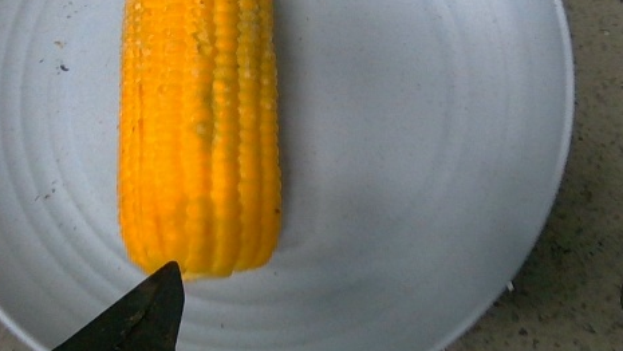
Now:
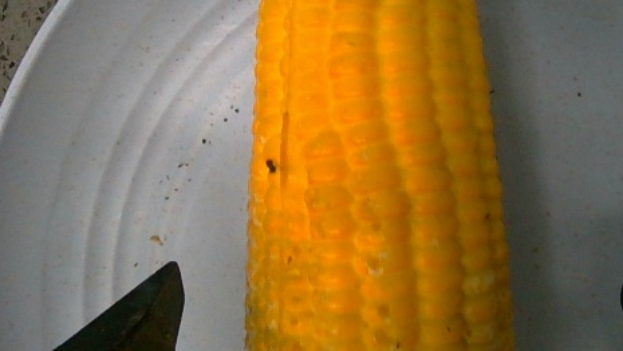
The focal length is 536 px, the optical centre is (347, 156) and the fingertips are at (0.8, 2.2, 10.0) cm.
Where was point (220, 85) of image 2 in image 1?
out of view
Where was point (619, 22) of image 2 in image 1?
out of view
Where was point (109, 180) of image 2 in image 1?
[27, 0]
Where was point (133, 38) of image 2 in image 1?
out of view
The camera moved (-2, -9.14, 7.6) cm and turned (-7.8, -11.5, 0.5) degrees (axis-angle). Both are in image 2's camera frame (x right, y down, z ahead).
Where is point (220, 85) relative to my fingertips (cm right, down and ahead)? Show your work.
Match in image 1: out of view, so can't triangulate
Depth ≈ 13.0 cm
Right of the camera = (x − centre x) × depth ÷ focal length = (220 − 347) × 13.0 ÷ 536 = -3.1 cm
Down from the camera = (y − centre y) × depth ÷ focal length = (85 − 156) × 13.0 ÷ 536 = -1.7 cm
From the fingertips = (right, down, depth) − fingertips = (-3.1, -1.7, 13.0) − (0.8, 2.2, 10.0) = (-3.9, -3.9, 3.0) cm
Is that point where the fingertips would close? no
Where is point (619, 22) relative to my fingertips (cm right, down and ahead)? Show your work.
Match in image 1: out of view, so can't triangulate
Depth ≈ 11.4 cm
Right of the camera = (x − centre x) × depth ÷ focal length = (619 − 347) × 11.4 ÷ 536 = 5.8 cm
Down from the camera = (y − centre y) × depth ÷ focal length = (22 − 156) × 11.4 ÷ 536 = -2.9 cm
From the fingertips = (right, down, depth) − fingertips = (5.8, -2.9, 11.4) − (0.8, 2.2, 10.0) = (5.0, -5.1, 1.4) cm
Is that point where the fingertips would close? no
